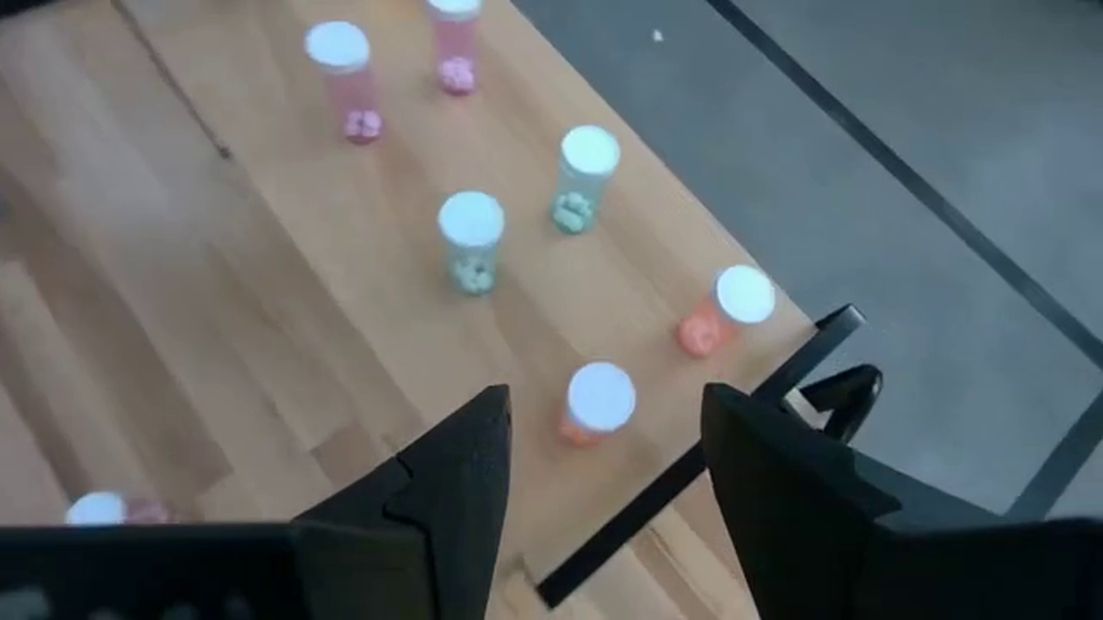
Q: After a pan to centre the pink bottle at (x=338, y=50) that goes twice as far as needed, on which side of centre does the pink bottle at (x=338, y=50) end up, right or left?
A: Right
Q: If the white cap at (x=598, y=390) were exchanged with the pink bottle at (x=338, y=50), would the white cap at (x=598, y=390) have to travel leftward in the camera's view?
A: Yes
